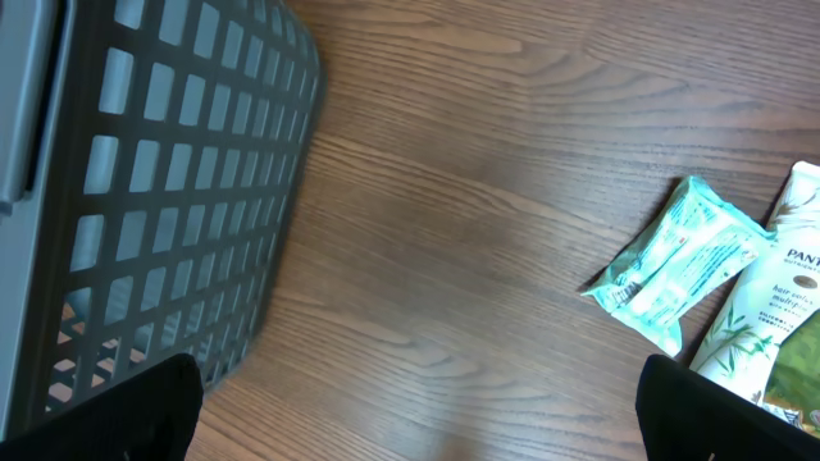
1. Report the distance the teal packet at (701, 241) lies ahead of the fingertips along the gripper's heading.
About 20.1 centimetres
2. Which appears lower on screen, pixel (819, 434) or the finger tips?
Pixel (819, 434)
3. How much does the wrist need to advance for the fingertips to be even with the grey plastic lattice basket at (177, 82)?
About 14.0 centimetres
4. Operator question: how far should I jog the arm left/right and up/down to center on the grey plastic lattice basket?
Left 11.3 centimetres; up 4.9 centimetres
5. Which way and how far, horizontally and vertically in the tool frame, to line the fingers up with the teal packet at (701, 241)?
Right 21.5 centimetres; down 6.8 centimetres
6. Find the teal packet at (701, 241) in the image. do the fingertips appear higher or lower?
Lower
